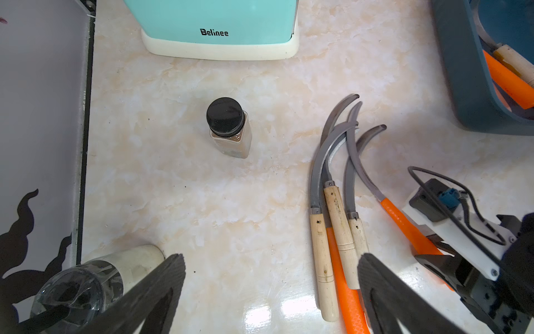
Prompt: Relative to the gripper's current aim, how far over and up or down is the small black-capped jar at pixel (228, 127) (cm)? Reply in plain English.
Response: Aiming the tool tip at the small black-capped jar at pixel (228, 127) without moving forward requires 4.5 centimetres to the left and 2.4 centimetres up.

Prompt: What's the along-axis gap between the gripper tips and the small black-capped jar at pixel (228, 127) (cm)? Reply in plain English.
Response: Along the gripper's pointing direction, the small black-capped jar at pixel (228, 127) lies ahead of the fingertips by 14.0 centimetres.

